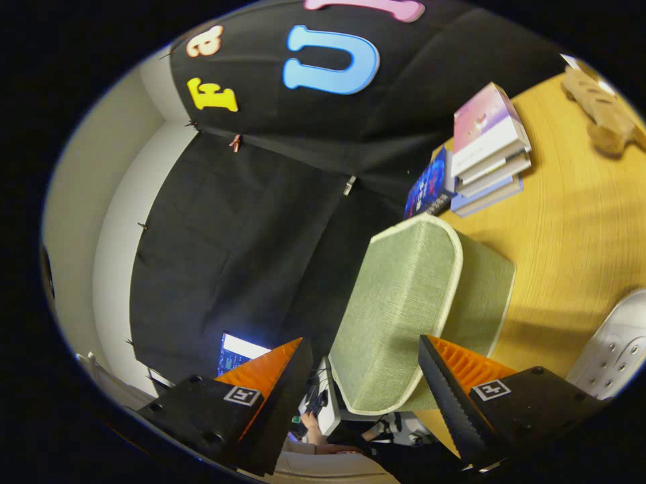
depth of the storage box at x=414, y=309 (cm) = 20
lens-to-lit screen at x=235, y=353 distance (cm) = 83
range to the spot at x=344, y=296 (cm) = 100
the spot at x=342, y=173 vs the spot at x=447, y=120 nearer camera = spot at x=447, y=120
the spot at x=333, y=87 z-depth (cm) = 56
the spot at x=436, y=329 depth (cm) = 19
the spot at x=214, y=335 depth (from camera) (cm) = 101
sensor-to-spot at x=237, y=193 distance (cm) = 113
